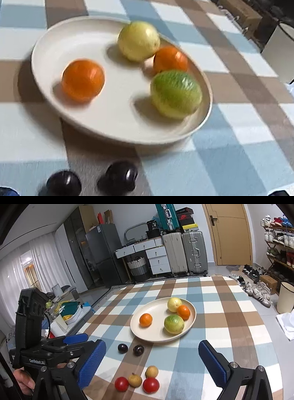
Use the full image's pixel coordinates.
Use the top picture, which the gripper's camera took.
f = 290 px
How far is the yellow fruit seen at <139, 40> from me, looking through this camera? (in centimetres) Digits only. 32.4
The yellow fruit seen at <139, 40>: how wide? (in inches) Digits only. 2.0
